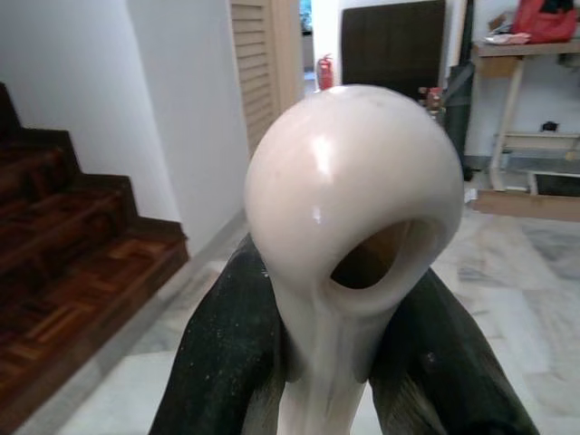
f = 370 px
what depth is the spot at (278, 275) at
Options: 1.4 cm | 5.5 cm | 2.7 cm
5.5 cm
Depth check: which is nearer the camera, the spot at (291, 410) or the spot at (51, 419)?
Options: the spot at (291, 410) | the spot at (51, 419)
the spot at (291, 410)
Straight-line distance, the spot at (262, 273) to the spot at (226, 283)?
0.7 cm
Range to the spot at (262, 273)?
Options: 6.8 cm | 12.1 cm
6.8 cm
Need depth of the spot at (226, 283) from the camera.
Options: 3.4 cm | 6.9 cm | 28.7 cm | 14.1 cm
6.9 cm
